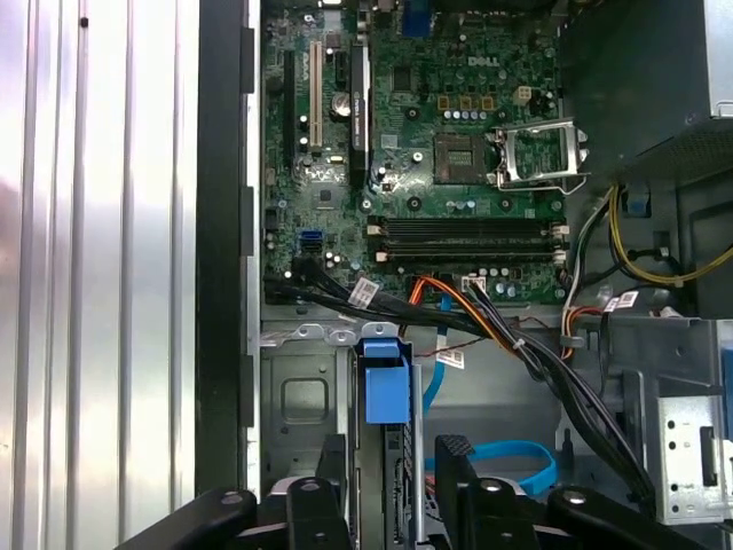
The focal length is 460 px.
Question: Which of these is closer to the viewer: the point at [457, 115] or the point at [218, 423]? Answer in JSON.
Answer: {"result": "point at [218, 423]"}

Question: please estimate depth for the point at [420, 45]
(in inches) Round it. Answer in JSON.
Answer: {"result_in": 15}

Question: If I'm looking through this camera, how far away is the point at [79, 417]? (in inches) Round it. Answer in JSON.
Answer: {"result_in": 14}

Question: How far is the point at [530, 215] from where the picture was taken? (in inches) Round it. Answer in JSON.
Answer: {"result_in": 15}

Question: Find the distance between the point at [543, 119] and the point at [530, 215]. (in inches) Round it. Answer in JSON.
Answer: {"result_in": 3}

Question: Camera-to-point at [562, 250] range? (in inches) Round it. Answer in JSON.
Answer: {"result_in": 14}

